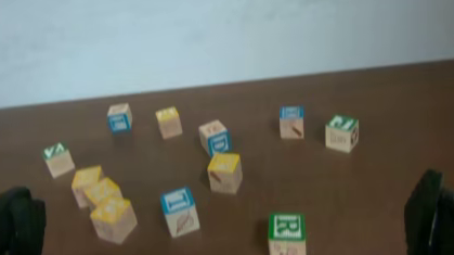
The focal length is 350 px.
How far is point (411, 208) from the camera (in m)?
0.093
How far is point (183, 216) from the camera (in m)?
0.342
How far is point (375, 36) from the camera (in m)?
0.601
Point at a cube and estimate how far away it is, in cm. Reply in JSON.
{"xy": [286, 222], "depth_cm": 30.3}
